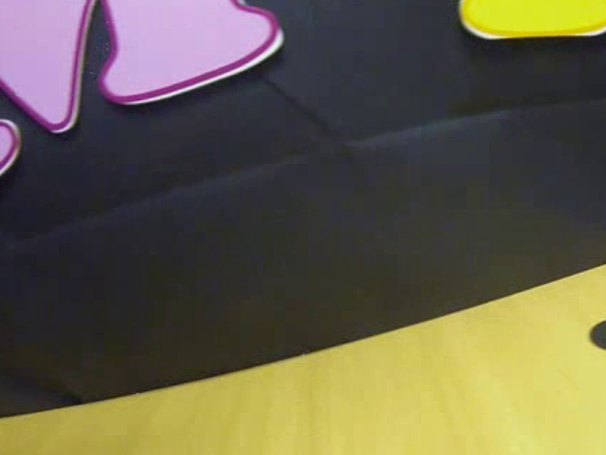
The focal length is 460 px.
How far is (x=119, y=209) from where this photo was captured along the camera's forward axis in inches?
15.31

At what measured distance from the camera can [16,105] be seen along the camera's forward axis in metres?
0.333

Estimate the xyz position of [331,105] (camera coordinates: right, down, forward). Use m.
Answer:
(0.021, -0.116, 0.367)

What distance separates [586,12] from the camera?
32.5cm

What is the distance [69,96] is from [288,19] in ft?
0.634

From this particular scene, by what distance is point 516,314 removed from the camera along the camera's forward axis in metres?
0.412

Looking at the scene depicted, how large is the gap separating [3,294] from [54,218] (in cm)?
13.6

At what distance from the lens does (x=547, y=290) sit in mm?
433

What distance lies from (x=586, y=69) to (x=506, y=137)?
118mm

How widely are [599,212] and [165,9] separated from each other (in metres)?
0.469

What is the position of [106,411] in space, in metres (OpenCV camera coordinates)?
(-0.254, 0.250, 0.490)

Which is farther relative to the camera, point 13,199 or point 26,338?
point 26,338

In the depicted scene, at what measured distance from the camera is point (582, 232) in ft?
1.372

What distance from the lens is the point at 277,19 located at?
334mm

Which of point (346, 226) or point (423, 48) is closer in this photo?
point (423, 48)

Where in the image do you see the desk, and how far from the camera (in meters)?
[579,407], 0.258 meters

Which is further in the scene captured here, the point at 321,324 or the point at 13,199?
the point at 321,324

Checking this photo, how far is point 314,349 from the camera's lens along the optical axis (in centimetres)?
47.8
